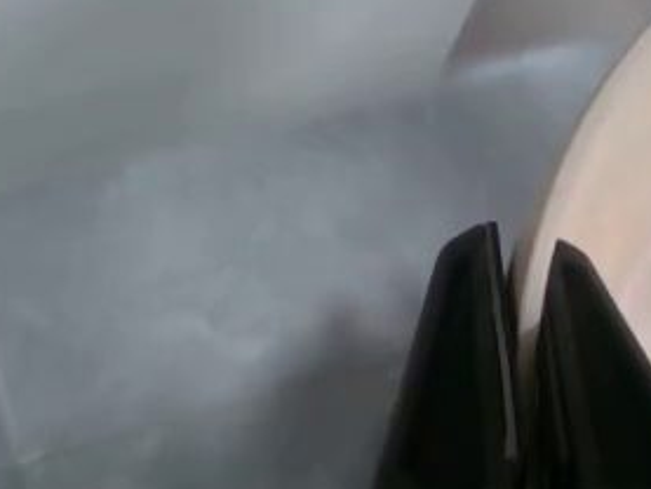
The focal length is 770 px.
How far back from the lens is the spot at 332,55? 53.0 centimeters
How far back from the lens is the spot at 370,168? 77.3 centimeters
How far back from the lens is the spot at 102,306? 74.4 centimeters
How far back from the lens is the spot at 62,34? 40.0 centimeters
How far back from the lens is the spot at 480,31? 70.6 centimeters
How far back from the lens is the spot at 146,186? 74.5 centimeters
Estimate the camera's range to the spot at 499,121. 78.7 centimeters
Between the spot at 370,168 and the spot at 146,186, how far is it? 20.9 centimeters
